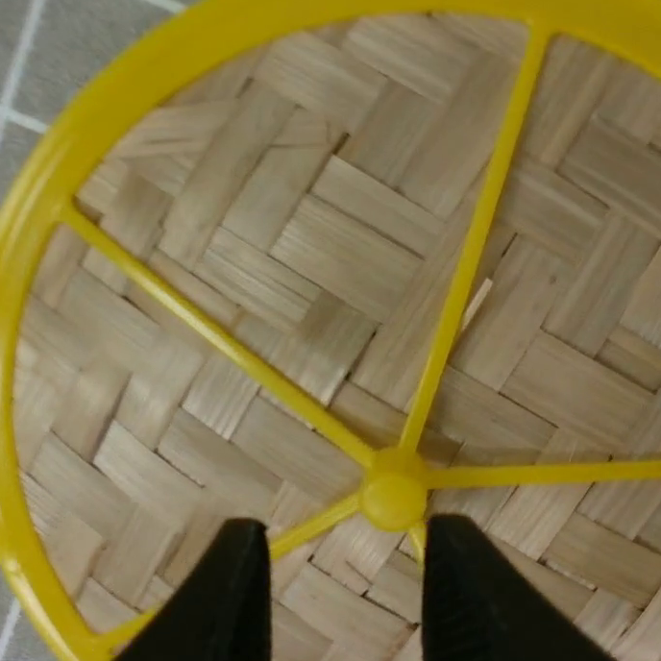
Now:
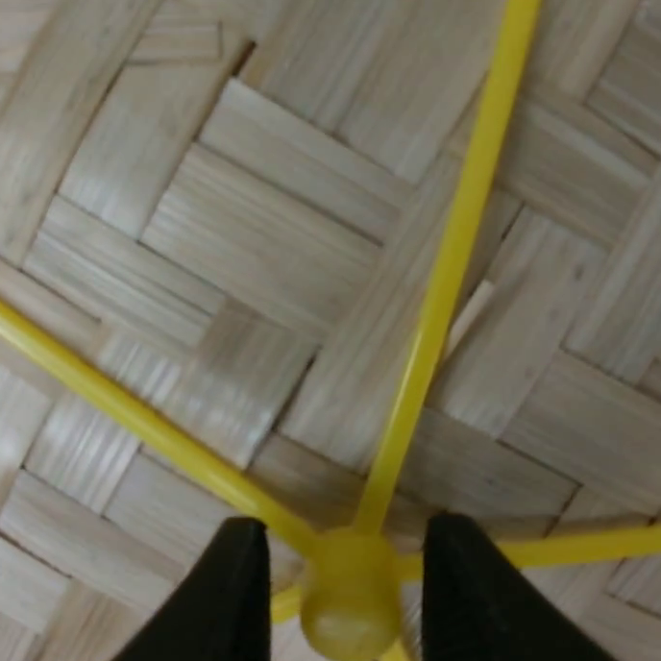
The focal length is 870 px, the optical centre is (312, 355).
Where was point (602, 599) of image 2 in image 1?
[576, 517]
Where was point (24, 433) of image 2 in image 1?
[183, 382]
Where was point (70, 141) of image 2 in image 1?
[230, 191]
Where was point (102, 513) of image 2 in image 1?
[229, 439]
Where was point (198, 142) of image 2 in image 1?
[310, 193]
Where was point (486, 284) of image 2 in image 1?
[488, 281]
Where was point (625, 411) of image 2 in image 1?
[590, 378]
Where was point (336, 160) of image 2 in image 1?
[395, 204]
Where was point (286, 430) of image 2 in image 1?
[355, 380]
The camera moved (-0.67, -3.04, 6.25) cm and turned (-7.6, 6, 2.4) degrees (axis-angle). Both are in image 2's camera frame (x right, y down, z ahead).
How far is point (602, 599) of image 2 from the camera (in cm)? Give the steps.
In image 1: (576, 517)
Lens distortion: small
With the camera's turn undone = (576, 517) rotated by (7.6, -6, -2.4) degrees = (480, 388)
Shift in y = 388 − 599 = -211 px
Pixels from centre = 388 − 355 = 33 px
Depth = (focal length × move down − pixels from centre × move ahead) / shift = (870 × (-3.04) − 33 × 6.25) / (-211) = (-2644.8 − 206.25) / (-211) = -2851.05 / (-211) = 13.5 cm
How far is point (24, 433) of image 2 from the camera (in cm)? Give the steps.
In image 1: (183, 382)
Lens distortion: small
With the camera's turn undone = (183, 382) rotated by (7.6, -6, -2.4) degrees = (86, 273)
Shift in y = 273 − 433 = -160 px
Pixels from centre = 273 − 355 = -82 px
Depth = (focal length × move down − pixels from centre × move ahead) / shift = (870 × (-3.04) − (-82) × 6.25) / (-160) = (-2644.8 − (-512.5)) / (-160) = -2132.3 / (-160) = 13.3 cm
